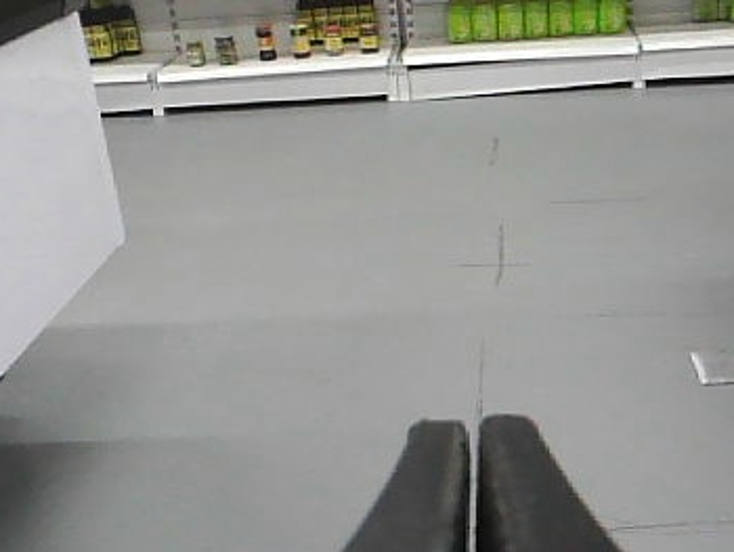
What's the distance from my viewpoint to pixel (223,401)? Roughly is fine. Tell me briefly.
Roughly 7 ft.

Which of pixel (175,22) or pixel (28,550) is the shorter distance from the camera? Tell me briefly.
Going with pixel (28,550).

Which is more close to camera, pixel (472,95) or pixel (630,412)? Tell me briefly.
Pixel (630,412).

Given pixel (200,515) and pixel (363,192), return the one farther from the camera. Tell me briefly.
Pixel (363,192) is farther.

Distance, pixel (472,95) to pixel (200,515)? Roughly is fine. Tell me briefly.
The distance is about 8 ft.

Give an estimate of the distance between pixel (175,22) and pixel (28,550). Roughly is fine. Tell me briefly.
Roughly 10 ft.

Now find how far pixel (363,192) is from pixel (630,412). Roughly is fine. Tell me briefly.
My estimate is 5 ft.

